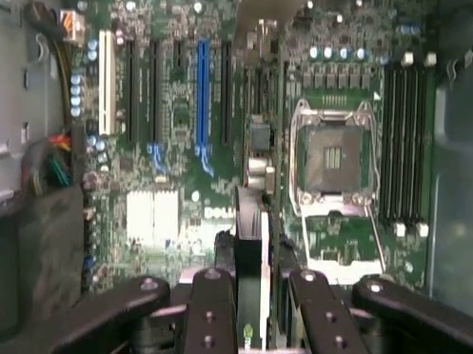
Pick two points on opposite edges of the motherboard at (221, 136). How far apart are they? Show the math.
Real span: about 30.4 cm
Endpoints: (86, 138), (431, 134)
Apparent span = sqrt((431 - 86)^2 + (138 - 134)^2) = 345 px
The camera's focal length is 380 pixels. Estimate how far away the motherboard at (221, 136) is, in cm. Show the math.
Depth = focal length * real span / apparent span = 380 * 30.4 / 345 = 33.5 cm
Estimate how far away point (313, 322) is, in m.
0.081
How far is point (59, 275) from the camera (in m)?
0.269
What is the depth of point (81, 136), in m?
0.319
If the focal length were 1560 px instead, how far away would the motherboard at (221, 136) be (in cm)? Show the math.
Depth = focal length * real span / apparent span = 1560 * 30.4 / 345 = 137.5 cm
